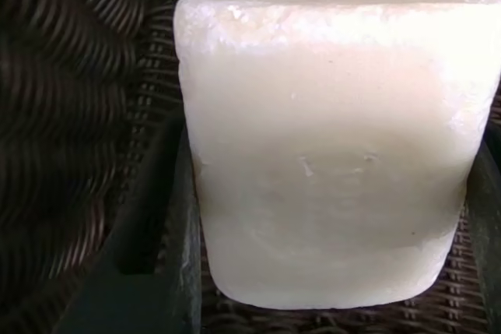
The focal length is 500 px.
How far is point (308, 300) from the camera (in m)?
0.13
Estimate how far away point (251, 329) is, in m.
0.20
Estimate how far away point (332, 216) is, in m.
0.12
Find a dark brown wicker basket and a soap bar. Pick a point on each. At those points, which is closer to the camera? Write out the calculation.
Dark brown wicker basket: at (31, 93), depth ~ 13.4 cm
Soap bar: at (342, 54), depth ~ 9.5 cm
Compare the depths: 9.5 < 13.4
Closer to the camera: soap bar
